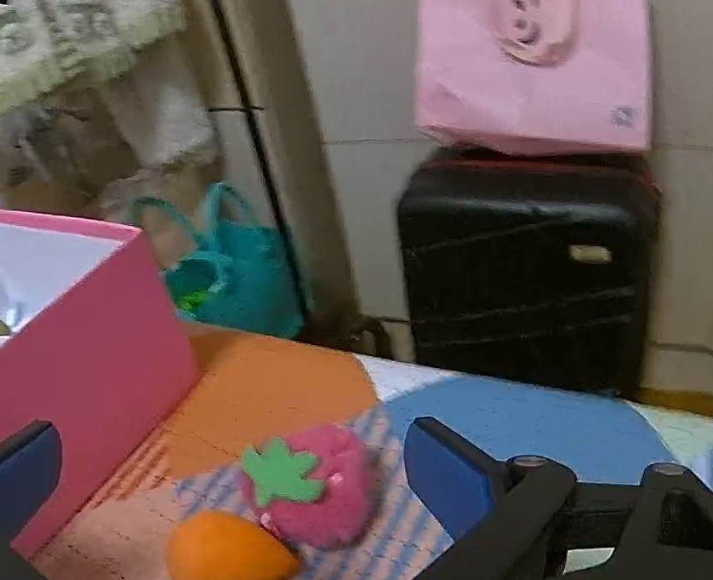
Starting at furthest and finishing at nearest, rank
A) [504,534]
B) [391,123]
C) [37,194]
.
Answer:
1. [37,194]
2. [391,123]
3. [504,534]

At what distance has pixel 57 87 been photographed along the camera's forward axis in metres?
0.939

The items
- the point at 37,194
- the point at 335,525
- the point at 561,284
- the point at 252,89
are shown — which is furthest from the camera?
the point at 37,194

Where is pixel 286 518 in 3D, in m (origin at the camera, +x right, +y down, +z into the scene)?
(-0.027, 0.097, 0.259)

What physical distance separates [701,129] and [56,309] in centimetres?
89.9

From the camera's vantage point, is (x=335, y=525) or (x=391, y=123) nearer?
(x=335, y=525)

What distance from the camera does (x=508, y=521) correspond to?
8.0 centimetres

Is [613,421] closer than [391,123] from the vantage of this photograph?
Yes

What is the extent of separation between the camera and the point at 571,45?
2.398 feet

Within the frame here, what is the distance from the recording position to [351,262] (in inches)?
48.08

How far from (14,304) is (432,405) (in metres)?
0.340

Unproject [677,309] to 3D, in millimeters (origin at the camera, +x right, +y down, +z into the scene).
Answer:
(569, 34, 1014)

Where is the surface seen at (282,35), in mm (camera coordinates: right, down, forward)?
(-137, -517, 1217)

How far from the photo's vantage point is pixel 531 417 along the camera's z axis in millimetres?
320

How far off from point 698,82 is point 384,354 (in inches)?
31.06

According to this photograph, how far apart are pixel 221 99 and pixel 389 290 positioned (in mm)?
525

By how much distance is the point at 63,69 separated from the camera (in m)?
0.933

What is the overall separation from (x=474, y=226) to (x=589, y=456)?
553 mm

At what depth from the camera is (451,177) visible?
854 millimetres

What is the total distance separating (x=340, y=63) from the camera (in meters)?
0.992

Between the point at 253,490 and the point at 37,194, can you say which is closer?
the point at 253,490

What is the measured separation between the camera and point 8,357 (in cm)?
25.6

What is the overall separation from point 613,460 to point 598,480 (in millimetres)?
15
